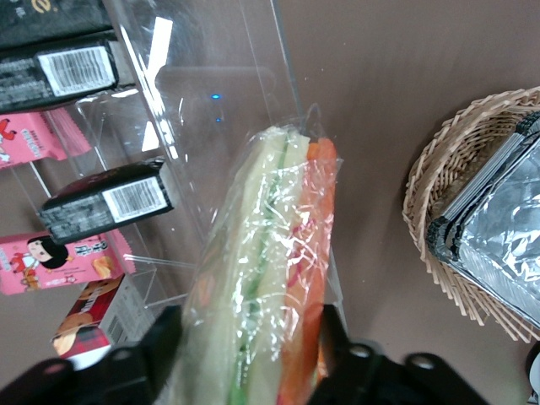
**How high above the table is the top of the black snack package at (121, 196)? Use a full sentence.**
Measured up from the table, the highest point of the black snack package at (121, 196) is at 14.3 centimeters.

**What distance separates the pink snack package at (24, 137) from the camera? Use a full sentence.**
Along the camera's viewing axis, the pink snack package at (24, 137) is 24.1 centimeters out.

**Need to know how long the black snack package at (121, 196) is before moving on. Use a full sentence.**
The object referred to as the black snack package at (121, 196) is roughly 7.8 centimeters long.

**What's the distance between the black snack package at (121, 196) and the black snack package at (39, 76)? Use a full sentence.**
Measured point to point, the black snack package at (121, 196) and the black snack package at (39, 76) are 7.1 centimeters apart.

